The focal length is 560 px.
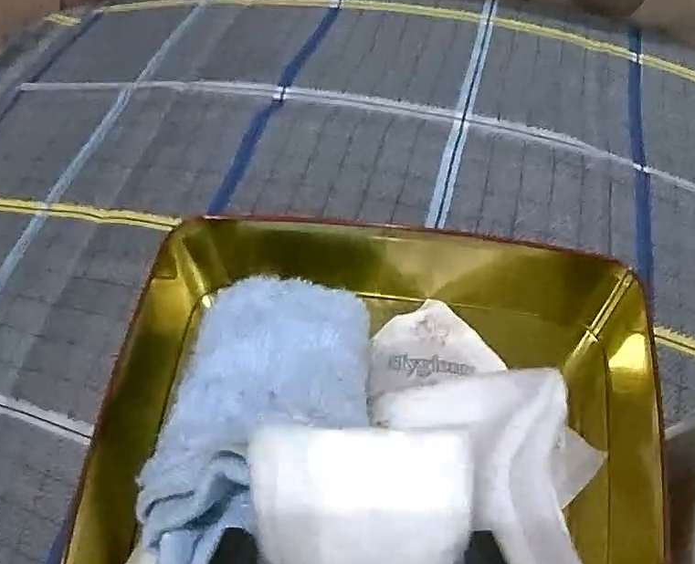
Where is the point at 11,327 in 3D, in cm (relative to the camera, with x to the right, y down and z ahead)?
(-16.4, 1.5, 23.9)

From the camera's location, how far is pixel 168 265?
7.82 inches

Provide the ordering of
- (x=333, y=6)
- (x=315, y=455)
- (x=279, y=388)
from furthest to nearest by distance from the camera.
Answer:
(x=333, y=6), (x=279, y=388), (x=315, y=455)

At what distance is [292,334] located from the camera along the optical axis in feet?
0.597

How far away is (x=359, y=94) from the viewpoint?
1.022ft

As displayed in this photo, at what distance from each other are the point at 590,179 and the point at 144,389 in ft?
0.772

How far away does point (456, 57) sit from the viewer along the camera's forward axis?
331mm

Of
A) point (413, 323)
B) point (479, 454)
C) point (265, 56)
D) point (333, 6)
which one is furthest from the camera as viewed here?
point (333, 6)

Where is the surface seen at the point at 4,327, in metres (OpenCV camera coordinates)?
(-0.169, 0.015, 0.239)

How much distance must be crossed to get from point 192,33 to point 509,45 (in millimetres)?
216

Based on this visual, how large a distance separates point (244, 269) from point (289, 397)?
0.074 meters

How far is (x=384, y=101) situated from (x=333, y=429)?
0.234 metres

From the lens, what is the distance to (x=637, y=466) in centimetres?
15.8

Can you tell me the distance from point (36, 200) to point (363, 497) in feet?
0.888

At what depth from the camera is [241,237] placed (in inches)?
8.19

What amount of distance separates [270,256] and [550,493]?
13.4cm

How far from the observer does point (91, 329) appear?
0.771ft

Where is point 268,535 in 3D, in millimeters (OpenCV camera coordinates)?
(-17, 53, 108)

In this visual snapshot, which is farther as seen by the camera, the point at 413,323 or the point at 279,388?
the point at 413,323

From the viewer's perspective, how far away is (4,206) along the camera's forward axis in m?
0.287

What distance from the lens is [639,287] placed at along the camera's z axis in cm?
17.8

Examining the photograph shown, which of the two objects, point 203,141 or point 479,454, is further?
point 203,141
